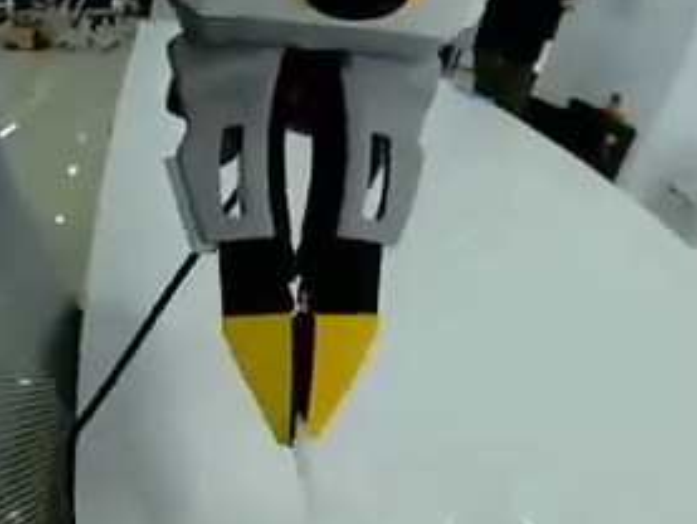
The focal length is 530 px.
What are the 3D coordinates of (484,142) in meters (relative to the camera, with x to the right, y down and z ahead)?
(0.287, -0.259, 1.090)

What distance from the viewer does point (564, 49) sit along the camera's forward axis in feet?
8.788

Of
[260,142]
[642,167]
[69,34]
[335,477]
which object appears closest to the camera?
[260,142]

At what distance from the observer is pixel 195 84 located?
0.480 ft

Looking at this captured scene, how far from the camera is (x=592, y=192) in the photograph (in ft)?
3.584

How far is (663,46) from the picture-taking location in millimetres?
2122

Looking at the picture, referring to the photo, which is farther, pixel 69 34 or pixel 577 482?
pixel 69 34

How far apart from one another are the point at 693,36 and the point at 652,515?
2538mm

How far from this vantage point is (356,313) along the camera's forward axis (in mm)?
166

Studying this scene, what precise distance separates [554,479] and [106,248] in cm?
34.1

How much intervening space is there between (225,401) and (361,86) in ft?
0.594

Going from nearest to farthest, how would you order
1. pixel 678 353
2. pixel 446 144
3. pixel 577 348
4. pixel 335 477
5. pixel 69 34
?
pixel 335 477, pixel 577 348, pixel 678 353, pixel 446 144, pixel 69 34

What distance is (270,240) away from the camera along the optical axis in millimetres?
158

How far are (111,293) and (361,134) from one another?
222mm

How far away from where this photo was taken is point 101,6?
164.05 inches

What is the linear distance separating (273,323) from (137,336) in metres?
0.161

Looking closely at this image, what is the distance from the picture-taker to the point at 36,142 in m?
2.225

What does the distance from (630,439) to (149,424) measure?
1.127 feet

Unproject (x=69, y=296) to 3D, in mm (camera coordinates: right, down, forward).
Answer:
(-171, 16, 294)

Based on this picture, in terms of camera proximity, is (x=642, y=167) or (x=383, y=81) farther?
(x=642, y=167)

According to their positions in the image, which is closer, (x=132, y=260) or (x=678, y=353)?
(x=132, y=260)

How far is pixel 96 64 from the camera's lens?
11.459 ft

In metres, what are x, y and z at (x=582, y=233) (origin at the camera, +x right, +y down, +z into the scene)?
(0.363, -0.055, 0.774)
